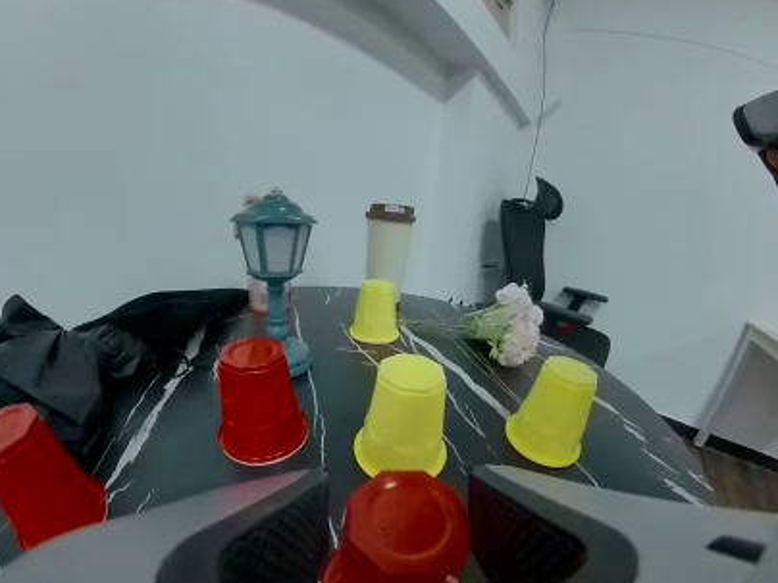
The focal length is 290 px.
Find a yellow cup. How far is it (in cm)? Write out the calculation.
Position in the image: (403, 428)
Edges: (366, 414), (443, 414)
Size in the image = 443 - 366 = 77 px
Real size ≈ 5.3 cm
Depth = focal length * real size / size in the image = 290 * 5.3 / 77 = 20.0 cm
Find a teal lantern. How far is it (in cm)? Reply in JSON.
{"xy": [274, 229], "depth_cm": 24.3}
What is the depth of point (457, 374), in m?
0.349
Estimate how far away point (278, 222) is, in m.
0.241
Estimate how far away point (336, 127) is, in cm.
62.6
